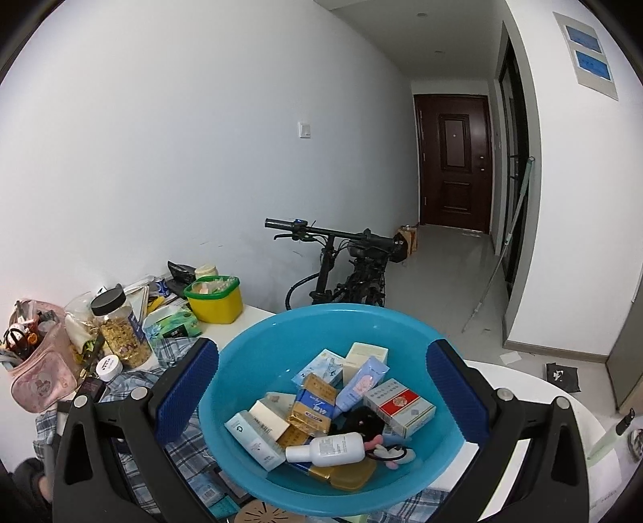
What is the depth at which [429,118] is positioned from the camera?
3090 millimetres

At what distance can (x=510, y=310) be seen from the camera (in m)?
1.257

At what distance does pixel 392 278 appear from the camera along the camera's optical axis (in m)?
2.312

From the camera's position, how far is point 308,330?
423 millimetres

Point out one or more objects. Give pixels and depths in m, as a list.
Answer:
- bicycle [367,273]: 1.408 m
- black lid [109,301]: 0.362 m
- white bottle [332,447]: 0.217 m
- blue plastic basin [249,361]: 0.352 m
- tissue pack [172,325]: 0.474 m
- green lid [213,294]: 0.522 m

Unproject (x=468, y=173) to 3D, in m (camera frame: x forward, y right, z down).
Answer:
(3.078, 2.193, -1.331)

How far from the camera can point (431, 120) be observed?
10.124 ft

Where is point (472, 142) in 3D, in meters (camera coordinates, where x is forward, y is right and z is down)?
(2.852, 2.225, -1.778)

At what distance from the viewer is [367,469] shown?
204 millimetres

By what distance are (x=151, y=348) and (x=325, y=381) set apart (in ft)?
1.284

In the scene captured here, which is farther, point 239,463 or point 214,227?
point 214,227

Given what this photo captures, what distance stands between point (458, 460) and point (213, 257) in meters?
0.964

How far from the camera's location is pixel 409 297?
1.972 m

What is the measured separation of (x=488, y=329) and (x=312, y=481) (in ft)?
5.670

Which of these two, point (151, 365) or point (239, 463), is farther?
point (151, 365)

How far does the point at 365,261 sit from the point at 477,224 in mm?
2928

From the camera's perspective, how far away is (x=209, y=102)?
73.7cm

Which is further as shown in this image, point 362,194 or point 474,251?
point 474,251
